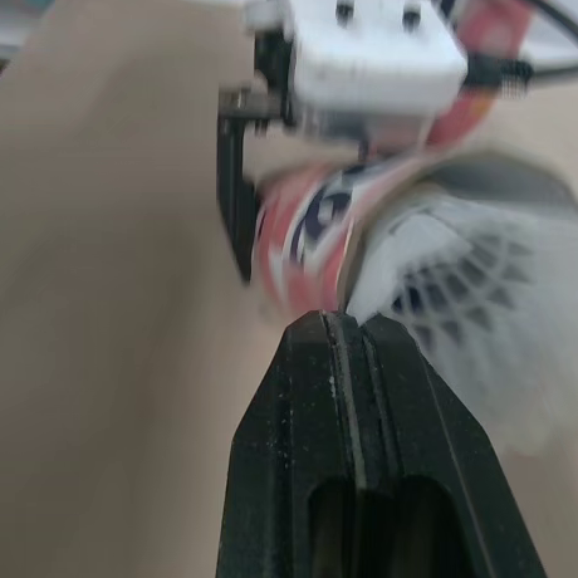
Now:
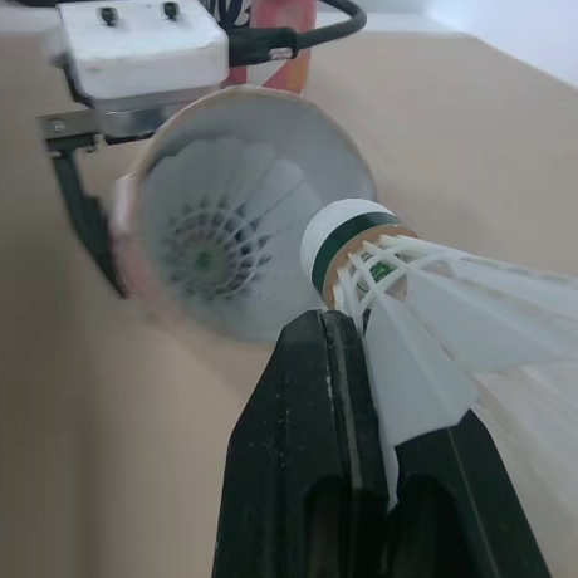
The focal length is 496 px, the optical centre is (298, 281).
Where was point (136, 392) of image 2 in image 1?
[235, 388]
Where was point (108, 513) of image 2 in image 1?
[183, 513]
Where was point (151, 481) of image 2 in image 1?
hidden
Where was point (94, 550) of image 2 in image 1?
[161, 550]
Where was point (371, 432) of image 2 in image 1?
on the gripper
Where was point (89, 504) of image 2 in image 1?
[166, 497]
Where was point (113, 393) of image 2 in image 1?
[212, 383]
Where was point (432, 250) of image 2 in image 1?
moved
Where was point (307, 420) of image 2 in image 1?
on the gripper
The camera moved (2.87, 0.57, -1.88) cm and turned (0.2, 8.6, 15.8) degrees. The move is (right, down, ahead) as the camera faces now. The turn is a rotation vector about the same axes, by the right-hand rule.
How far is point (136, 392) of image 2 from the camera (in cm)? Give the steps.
Same point in image 1: (235, 388)
Lens distortion: small
With the camera's turn undone = (235, 388) rotated by (-0.2, -8.6, -15.8) degrees = (191, 416)
Parallax in x = 191 - 136 = 55 px
Pixels from centre = 191 - 298 = -107 px
Depth = (focal length * move right - pixels from centre * move ahead) / parallax = (496 * 2.87 - (-107) * (-1.88)) / 55 = (1423.52 - 201.16) / 55 = 1222.36 / 55 = 22.2 cm
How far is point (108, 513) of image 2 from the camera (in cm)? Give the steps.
Same point in image 1: (183, 513)
Lens distortion: small
With the camera's turn undone = (183, 513) rotated by (-0.2, -8.6, -15.8) degrees = (174, 558)
Parallax in x = 174 - 108 = 66 px
Pixels from centre = 174 - 298 = -124 px
Depth = (focal length * move right - pixels from centre * move ahead) / parallax = (496 * 2.87 - (-124) * (-1.88)) / 66 = (1423.52 - 233.12) / 66 = 1190.4 / 66 = 18.0 cm
